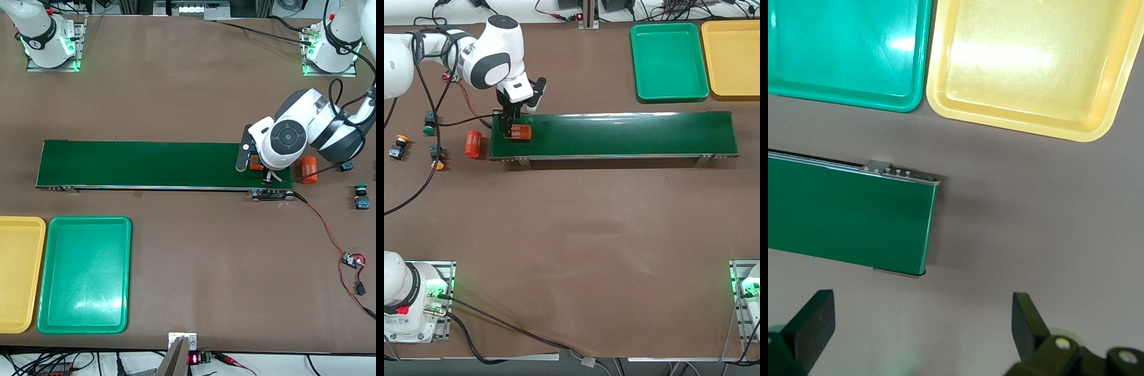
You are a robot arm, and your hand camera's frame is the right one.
Prompt: Where is the yellow tray at pixel <1038, 70> vertically relative to where my hand is pointing, in the wrist camera image? I need it in cm. Tell me briefly.
Response: About 20 centimetres up.

Prompt: alignment move for the green tray at pixel <835, 47>? I need it in cm. Reply in plain English.
Response: 15 centimetres to the left and 23 centimetres up, then it's aligned.

Prompt: Estimate the straight-line distance from the gripper tips to the dark-green conveyor belt at pixel <811, 220>. I need it in cm. Answer in a sentence.
Response: That's about 35 centimetres.

